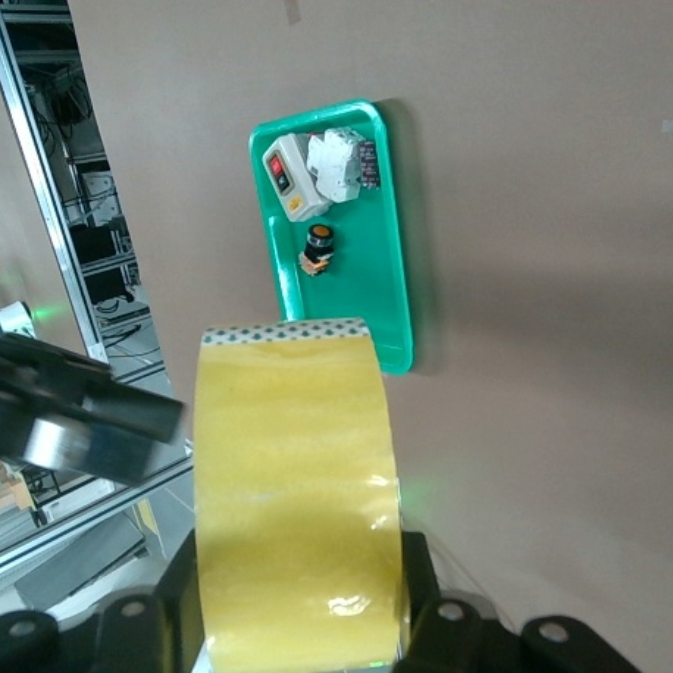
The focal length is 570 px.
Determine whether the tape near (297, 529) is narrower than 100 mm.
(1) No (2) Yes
2
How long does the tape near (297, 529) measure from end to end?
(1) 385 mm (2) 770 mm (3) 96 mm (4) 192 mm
3
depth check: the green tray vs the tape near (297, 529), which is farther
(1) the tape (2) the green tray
2
